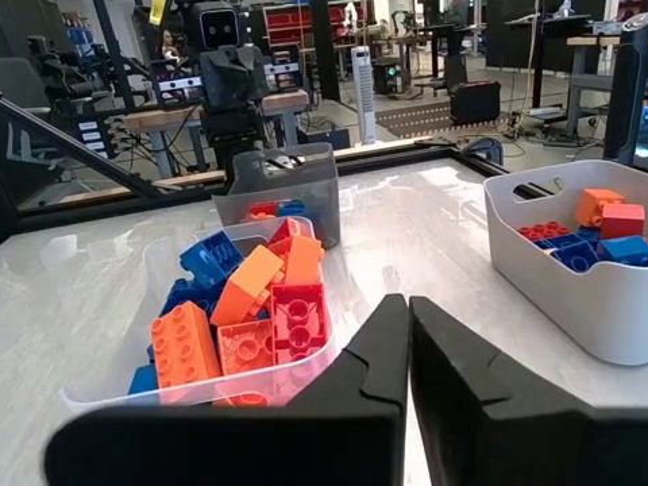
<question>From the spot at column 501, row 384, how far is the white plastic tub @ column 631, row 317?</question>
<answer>approximately 0.268 m</answer>
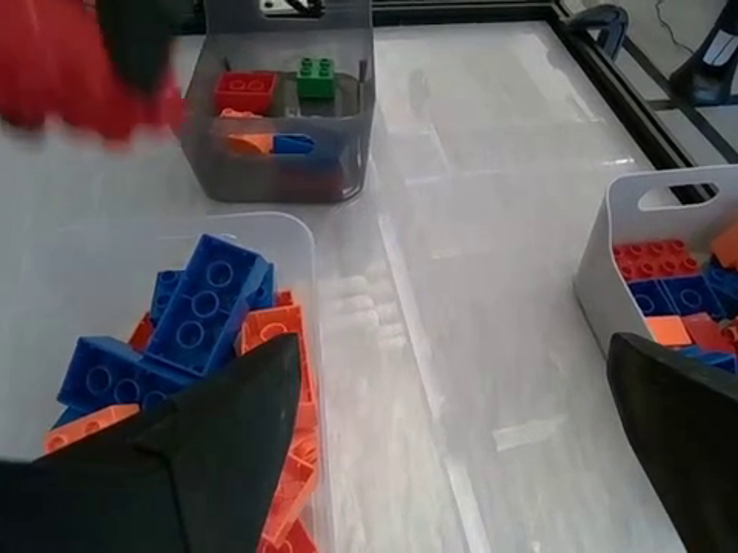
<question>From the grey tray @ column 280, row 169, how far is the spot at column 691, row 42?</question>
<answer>approximately 2.653 m</answer>
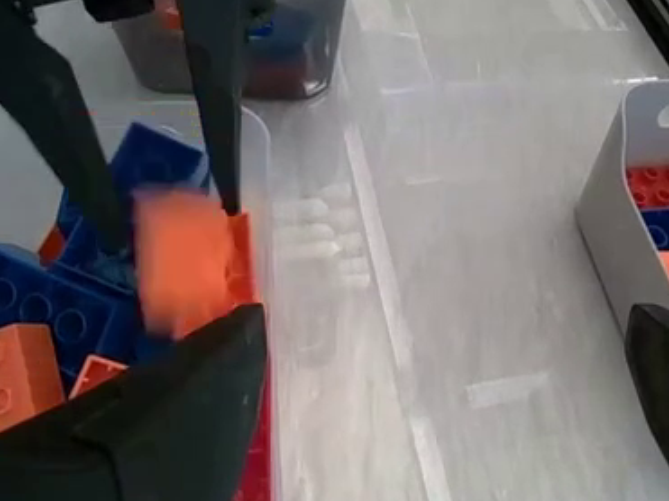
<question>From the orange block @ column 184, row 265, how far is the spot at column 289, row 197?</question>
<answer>approximately 0.164 m</answer>
